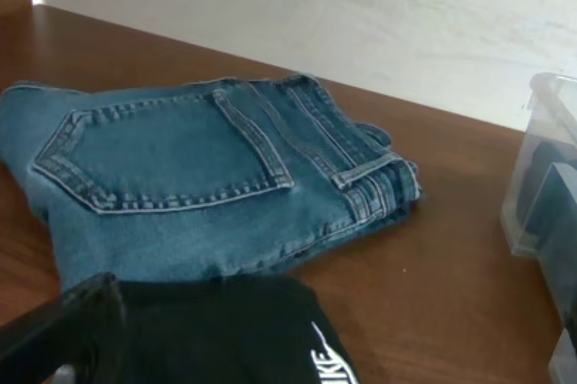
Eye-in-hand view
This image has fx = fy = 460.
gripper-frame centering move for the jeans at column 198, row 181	4.1 in left / 3.7 in down
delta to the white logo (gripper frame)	0.4 in left / 5.3 in down / 3.3 in forward
